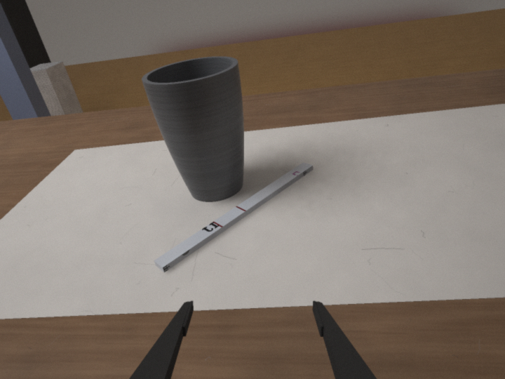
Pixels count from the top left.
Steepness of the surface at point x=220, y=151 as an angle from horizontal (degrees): 83
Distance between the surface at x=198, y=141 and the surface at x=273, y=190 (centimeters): 8.3
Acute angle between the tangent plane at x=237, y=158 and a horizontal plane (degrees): 81
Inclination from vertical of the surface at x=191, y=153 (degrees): 7
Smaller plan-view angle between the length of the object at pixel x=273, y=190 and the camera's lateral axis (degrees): 45
